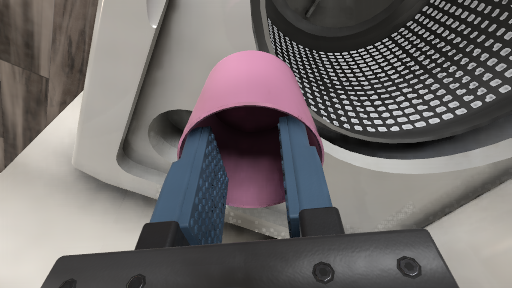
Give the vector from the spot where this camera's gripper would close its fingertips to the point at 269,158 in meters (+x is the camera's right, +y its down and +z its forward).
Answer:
(0.011, 0.005, 0.036)

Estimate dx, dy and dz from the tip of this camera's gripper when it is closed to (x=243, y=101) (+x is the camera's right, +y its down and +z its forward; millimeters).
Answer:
(-2, -20, -28)

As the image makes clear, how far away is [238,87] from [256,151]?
68 millimetres

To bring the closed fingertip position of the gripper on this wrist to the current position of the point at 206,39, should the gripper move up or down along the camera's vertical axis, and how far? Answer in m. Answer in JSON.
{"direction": "up", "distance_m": 0.089}

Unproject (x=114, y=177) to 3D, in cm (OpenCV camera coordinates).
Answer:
(-15.8, 3.7, 29.7)

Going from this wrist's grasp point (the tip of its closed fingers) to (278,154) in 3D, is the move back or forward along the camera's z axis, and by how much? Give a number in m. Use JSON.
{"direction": "forward", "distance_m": 0.035}

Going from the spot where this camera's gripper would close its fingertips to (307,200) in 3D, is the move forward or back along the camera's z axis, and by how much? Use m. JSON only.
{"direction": "back", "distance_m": 0.051}

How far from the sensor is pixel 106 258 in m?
0.069

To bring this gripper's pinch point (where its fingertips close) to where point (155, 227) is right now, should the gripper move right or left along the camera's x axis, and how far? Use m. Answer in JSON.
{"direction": "left", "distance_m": 0.028}

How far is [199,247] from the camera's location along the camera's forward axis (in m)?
0.067

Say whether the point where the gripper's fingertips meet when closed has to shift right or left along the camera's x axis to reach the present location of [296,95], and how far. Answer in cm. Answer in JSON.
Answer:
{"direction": "right", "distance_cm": 2.1}

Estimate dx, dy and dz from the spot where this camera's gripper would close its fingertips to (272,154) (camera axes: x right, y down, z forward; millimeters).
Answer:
(13, 3, 38)

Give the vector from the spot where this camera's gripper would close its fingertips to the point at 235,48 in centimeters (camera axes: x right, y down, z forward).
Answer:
(-1.5, -8.3, 9.0)

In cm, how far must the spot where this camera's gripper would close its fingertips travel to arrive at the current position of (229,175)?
3.2

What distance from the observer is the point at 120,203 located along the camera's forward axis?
12.58 inches

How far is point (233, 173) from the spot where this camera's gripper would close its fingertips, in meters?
0.033

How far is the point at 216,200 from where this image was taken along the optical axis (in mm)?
116

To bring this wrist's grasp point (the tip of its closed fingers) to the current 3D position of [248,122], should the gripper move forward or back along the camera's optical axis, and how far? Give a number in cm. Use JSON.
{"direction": "forward", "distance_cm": 5.2}

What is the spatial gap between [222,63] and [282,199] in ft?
0.269

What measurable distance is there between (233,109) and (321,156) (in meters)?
0.076
